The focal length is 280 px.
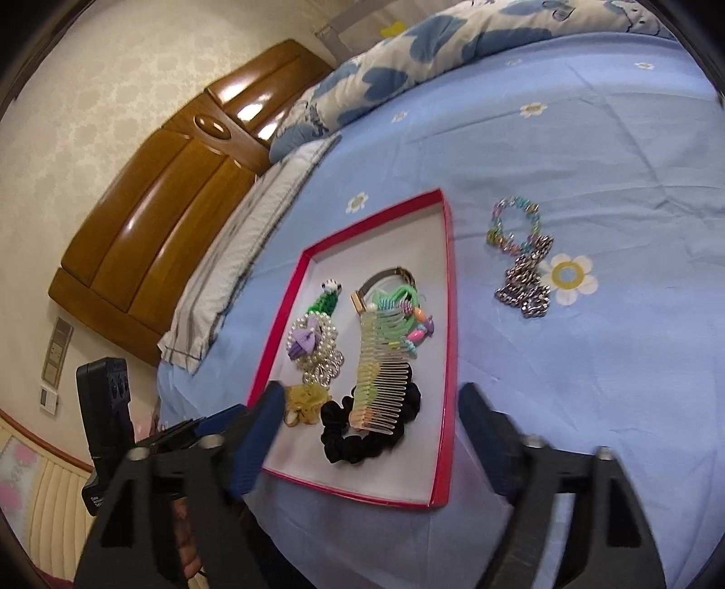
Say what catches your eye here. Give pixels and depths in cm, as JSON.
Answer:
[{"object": "black scrunchie", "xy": [358, 446], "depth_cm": 17.6}]

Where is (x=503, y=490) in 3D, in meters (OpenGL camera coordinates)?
(0.040, -0.053, -0.064)

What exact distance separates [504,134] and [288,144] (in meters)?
0.793

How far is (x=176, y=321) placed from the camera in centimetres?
67.5

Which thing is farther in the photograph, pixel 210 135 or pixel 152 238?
pixel 210 135

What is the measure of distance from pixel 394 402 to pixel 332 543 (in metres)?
0.123

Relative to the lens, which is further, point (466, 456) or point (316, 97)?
point (316, 97)

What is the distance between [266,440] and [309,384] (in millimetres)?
142

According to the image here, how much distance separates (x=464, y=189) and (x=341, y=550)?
1.197ft

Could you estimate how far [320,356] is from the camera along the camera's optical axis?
0.265 m

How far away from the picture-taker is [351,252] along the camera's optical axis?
13.81 inches

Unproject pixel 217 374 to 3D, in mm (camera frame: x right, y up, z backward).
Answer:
(-258, -106, -418)

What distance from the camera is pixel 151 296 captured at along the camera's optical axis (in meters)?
0.726

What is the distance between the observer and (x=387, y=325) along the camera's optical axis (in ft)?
0.686

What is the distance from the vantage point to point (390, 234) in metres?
0.322

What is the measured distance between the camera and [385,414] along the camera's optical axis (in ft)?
0.579

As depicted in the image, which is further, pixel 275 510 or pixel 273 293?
pixel 273 293

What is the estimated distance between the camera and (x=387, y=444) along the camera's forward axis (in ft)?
0.573
